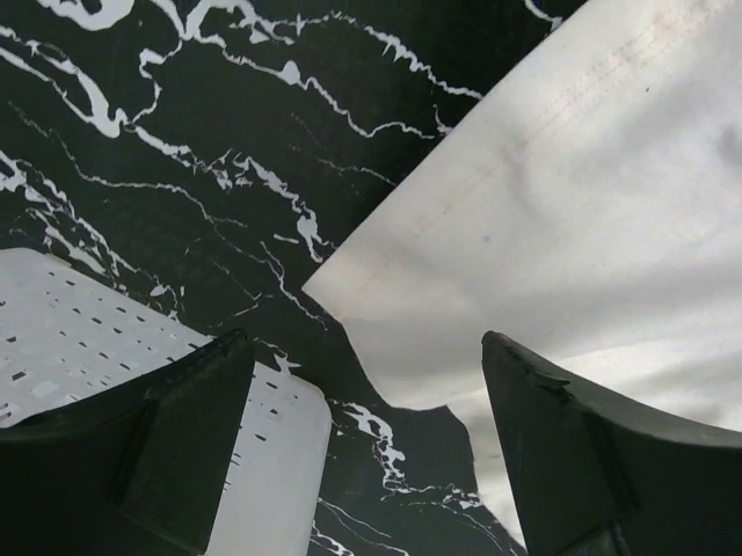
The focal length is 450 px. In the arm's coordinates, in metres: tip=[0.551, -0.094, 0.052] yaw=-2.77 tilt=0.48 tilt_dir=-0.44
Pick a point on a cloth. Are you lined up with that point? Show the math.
Cloth: at (570, 225)
Where the gripper would land: (398, 289)
Offset right in the image ≈ 0.055 m
Offset up in the image ≈ 0.037 m
Image right, in the arm's axes = (cos(yaw), sin(yaw)) = (cos(-2.77), sin(-2.77)) = (-0.932, -0.363)
Image up, in the arm's axes = (-sin(yaw), cos(yaw)) = (0.363, -0.932)
Move = offset right × image right + offset up × image up = 0.055 × (-0.932, -0.363) + 0.037 × (0.363, -0.932) = (-0.038, -0.054) m
New position = tip + move = (0.551, -0.094) + (-0.038, -0.054) = (0.513, -0.148) m
Length of the move = √((-0.038)² + (-0.054)²) = 0.066 m
Lined up (within 0.02 m)? 0.066 ≥ 0.02, so no
